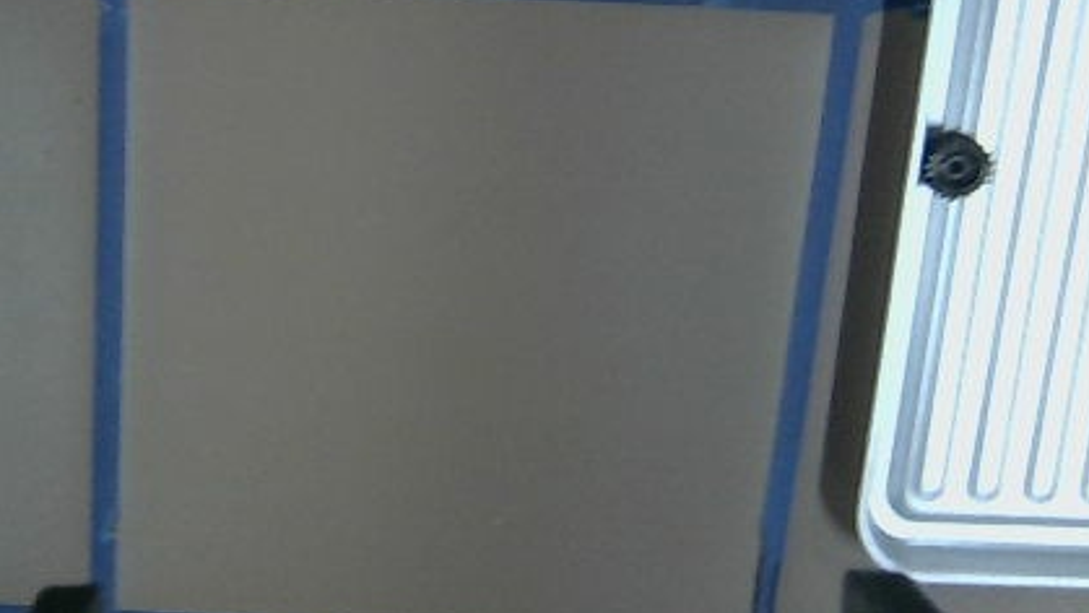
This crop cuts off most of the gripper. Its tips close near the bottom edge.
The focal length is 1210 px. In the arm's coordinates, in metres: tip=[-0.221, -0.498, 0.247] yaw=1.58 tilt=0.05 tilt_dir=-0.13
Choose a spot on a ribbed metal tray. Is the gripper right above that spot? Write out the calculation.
Ribbed metal tray: at (1038, 398)
Where the gripper would land: (418, 221)
Error right in the picture ≈ 0.216 m
Error up in the picture ≈ -0.069 m
Picture right, in the arm's axes = (cos(yaw), sin(yaw)) = (cos(1.58), sin(1.58)) = (-0.009, 1.000)
Picture up, in the arm's axes = (-sin(yaw), cos(yaw)) = (-1.000, -0.009)
Move = error right × picture right + error up × picture up = 0.216 × (-0.009, 1.000) + (-0.069) × (-1.000, -0.009) = (0.067, 0.217) m
New position = tip + move = (-0.221, -0.498) + (0.067, 0.217) = (-0.154, -0.281) m
Length of the move = √(0.067² + 0.217²) = 0.227 m
Lined up (within 0.02 m)? 0.227 ≥ 0.02, so no
